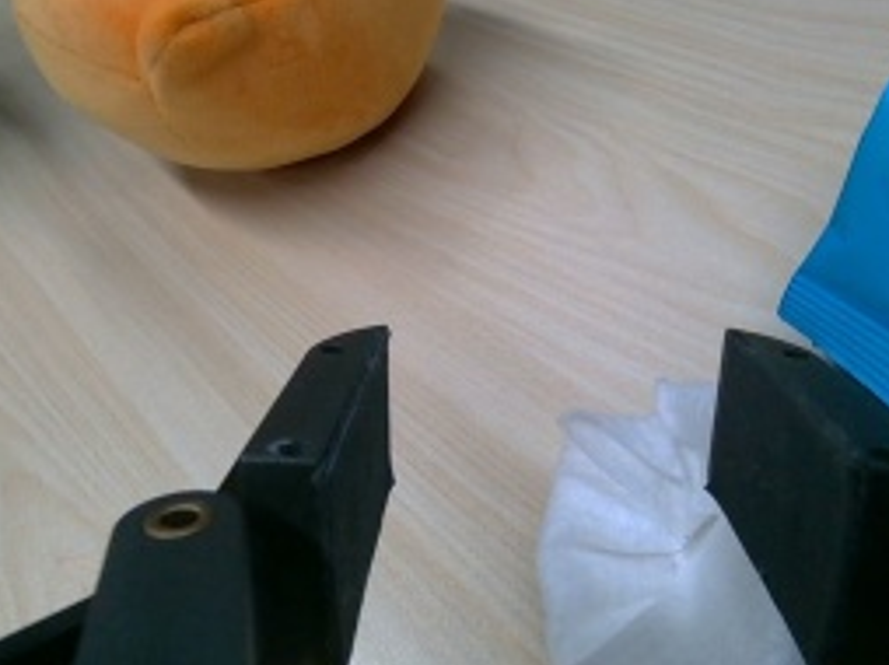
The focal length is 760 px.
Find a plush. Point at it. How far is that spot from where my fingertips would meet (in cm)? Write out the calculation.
Where the fingertips would meet: at (539, 373), depth: about 11.2 cm
Plush: at (229, 26), depth: about 19.4 cm
Ahead = object depth - fingertip depth = 19.4 - 11.2 = 8.2 cm
Right of the fingertips: about -7.3 cm
Down from the fingertips: about -8.4 cm
Distance = sqrt(ahead^2 + right^2 + down^2) = sqrt(8.2^2 + (-7.3)^2 + (-8.4)^2) = 13.8 cm
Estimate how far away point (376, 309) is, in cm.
21.4
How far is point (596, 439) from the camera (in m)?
0.169
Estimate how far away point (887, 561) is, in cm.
7.1
